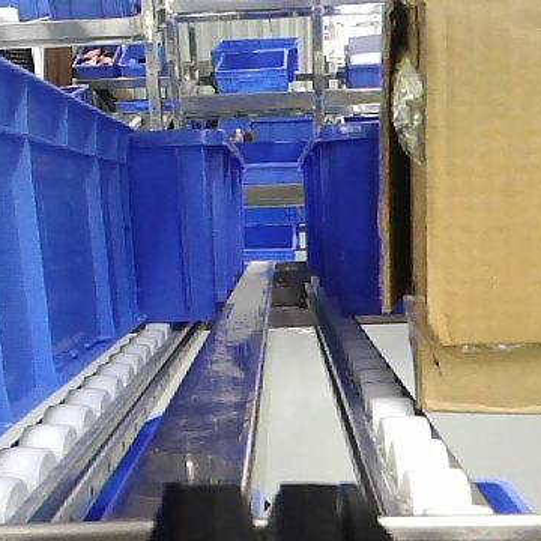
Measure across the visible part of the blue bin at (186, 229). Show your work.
True size ≈ 17.1 cm
Edges: (184, 131), (188, 320)
Apparent size = √((188 − 184)² + (320 − 131)²) = 189 px
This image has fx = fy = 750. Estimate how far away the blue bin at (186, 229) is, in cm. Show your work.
Depth = focal length × true size ÷ apparent size = 750 × 17.1 ÷ 189 = 67.9 cm
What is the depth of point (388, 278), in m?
0.38
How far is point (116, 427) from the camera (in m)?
0.45
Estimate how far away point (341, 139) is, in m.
0.66
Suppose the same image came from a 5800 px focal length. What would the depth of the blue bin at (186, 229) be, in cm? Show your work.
Depth = focal length × true size ÷ apparent size = 5800 × 17.1 ÷ 189 = 524.8 cm
